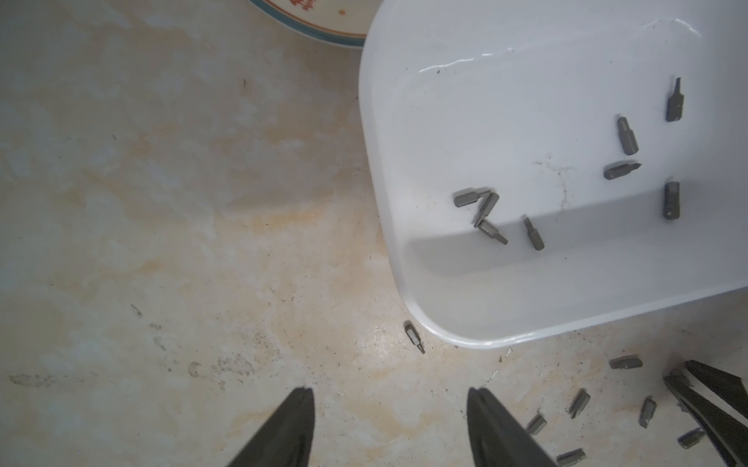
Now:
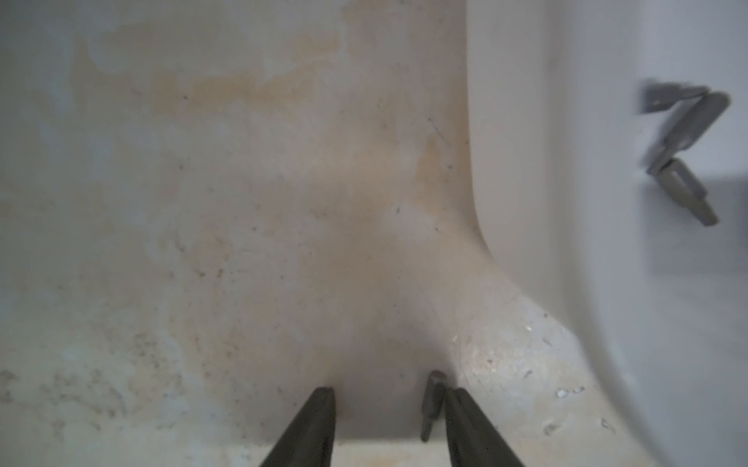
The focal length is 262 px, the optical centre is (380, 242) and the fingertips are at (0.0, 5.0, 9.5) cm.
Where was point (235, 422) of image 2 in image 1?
[307, 367]
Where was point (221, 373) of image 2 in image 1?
[298, 344]
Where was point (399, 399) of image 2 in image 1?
[385, 343]
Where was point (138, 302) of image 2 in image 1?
[254, 318]
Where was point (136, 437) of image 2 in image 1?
[260, 382]
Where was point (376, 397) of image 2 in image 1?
[373, 343]
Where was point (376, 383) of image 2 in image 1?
[372, 337]
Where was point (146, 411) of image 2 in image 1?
[264, 369]
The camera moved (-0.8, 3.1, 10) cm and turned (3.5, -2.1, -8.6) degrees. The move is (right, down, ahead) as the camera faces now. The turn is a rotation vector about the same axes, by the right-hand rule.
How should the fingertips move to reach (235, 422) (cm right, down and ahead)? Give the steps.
Match in image 1: (307, 367)
Lens distortion: small
Corrected for the turn = (307, 367) rotated by (-3.5, 2.1, 8.6) degrees = (296, 374)
Shift in x = 296 - 235 = 61 px
Pixels from centre = 296 - 380 = -84 px
Depth = (focal length * move right - pixels from centre * move ahead) / shift = (262 * (-0.8) - (-84) * 10) / 61 = (-209.6 - (-840)) / 61 = 630.4 / 61 = 10.3 cm
Right of the camera ~ -5.7 cm
Down from the camera ~ 6.6 cm
From the fingertips = (right, down, depth) - fingertips = (-5.7, 6.6, 10.3) - (0.0, 5.0, 9.5) = (-5.7, 1.6, 0.8) cm
Is that point where the fingertips would close? no
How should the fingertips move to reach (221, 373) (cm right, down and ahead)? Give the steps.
Match in image 1: (298, 344)
Lens distortion: small
Corrected for the turn = (298, 344) rotated by (-3.5, 2.1, 8.6) degrees = (291, 348)
Shift in x = 291 - 221 = 70 px
Pixels from centre = 291 - 380 = -89 px
Depth = (focal length * move right - pixels from centre * move ahead) / shift = (262 * (-0.8) - (-89) * 10) / 70 = (-209.6 - (-890)) / 70 = 680.4 / 70 = 9.7 cm
Right of the camera ~ -5.9 cm
Down from the camera ~ 4.5 cm
From the fingertips = (right, down, depth) - fingertips = (-5.9, 4.5, 9.7) - (0.0, 5.0, 9.5) = (-5.9, -0.5, 0.2) cm
Is that point where the fingertips would close? no
